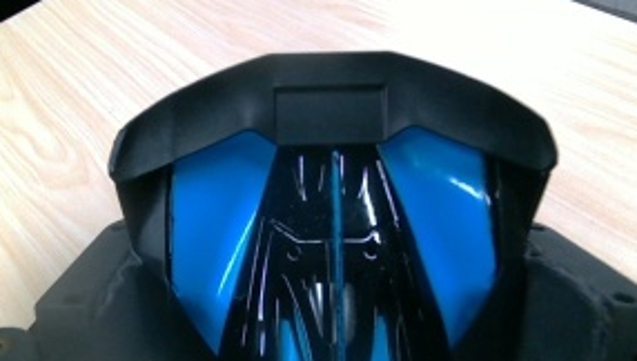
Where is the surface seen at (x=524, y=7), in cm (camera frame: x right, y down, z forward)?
(15.1, -12.7, 38.0)

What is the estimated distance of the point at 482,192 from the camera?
75 mm

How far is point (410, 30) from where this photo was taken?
37.4 centimetres

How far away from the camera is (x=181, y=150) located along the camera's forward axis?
7.0 centimetres

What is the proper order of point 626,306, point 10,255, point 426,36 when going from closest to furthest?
point 626,306 < point 10,255 < point 426,36

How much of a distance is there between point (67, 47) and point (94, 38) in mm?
24

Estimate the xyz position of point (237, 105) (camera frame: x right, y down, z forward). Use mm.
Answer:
(-12, -11, 71)

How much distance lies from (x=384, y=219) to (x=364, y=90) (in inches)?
0.76

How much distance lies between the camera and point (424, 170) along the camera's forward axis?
74mm

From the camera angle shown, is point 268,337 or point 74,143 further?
point 74,143

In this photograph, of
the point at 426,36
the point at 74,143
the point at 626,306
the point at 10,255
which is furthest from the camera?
the point at 426,36

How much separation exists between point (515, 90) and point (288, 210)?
293mm

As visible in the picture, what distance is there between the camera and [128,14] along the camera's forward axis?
1.378 ft

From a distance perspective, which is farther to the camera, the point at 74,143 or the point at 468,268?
the point at 74,143

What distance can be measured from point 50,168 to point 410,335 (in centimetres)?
31.2

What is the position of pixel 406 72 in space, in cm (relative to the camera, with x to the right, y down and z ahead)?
(1.3, -1.5, 7.3)

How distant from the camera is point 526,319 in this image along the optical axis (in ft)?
0.26

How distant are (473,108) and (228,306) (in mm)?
46

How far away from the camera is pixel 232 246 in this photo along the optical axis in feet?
0.23

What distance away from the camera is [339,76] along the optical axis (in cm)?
7.2

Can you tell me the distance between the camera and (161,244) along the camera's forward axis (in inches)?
2.81

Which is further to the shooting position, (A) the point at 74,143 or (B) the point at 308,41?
(B) the point at 308,41
